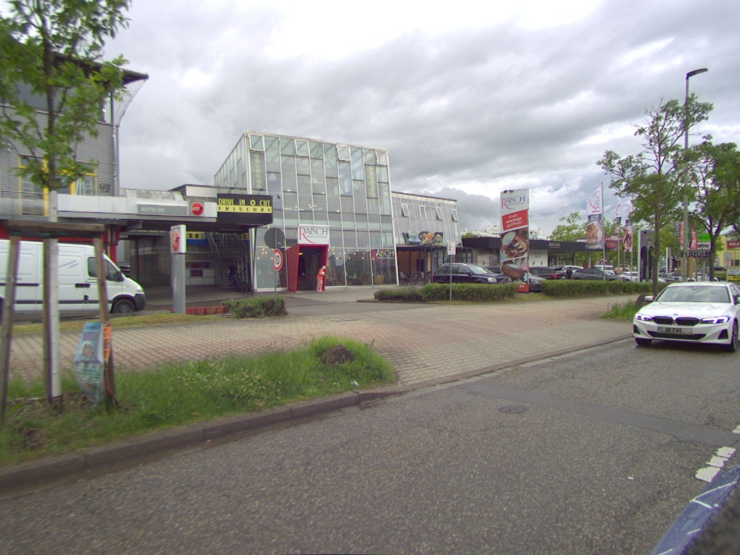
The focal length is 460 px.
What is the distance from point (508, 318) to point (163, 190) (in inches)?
1212

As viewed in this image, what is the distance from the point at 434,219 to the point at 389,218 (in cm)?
1572

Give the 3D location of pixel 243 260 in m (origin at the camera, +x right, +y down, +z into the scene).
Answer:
(-9.77, -1.28, 34.63)

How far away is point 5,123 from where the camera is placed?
379cm

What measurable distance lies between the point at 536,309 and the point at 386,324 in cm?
791

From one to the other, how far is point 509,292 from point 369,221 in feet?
46.7

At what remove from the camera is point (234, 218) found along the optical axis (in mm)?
24817

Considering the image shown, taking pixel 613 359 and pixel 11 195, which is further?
pixel 11 195

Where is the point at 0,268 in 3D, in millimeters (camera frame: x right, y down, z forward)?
(-10609, -232, 12468)

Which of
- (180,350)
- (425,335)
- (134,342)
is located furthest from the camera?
(425,335)

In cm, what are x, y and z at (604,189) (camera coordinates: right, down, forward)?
(1515, -552, 3098)

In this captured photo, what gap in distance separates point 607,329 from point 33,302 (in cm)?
1661

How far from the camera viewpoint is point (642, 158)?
18.1 metres

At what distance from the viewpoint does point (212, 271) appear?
38021 mm

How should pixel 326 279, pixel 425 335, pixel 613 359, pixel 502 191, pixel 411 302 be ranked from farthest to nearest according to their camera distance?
pixel 326 279, pixel 502 191, pixel 411 302, pixel 425 335, pixel 613 359

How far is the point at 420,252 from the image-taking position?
4470 cm

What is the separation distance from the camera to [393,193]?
41.4 meters

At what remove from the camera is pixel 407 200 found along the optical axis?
4243 centimetres

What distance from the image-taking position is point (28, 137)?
376 cm

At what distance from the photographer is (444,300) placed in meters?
19.5

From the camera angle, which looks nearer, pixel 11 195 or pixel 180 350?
pixel 180 350

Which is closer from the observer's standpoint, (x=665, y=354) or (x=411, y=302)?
(x=665, y=354)

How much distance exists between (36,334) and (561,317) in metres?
14.2
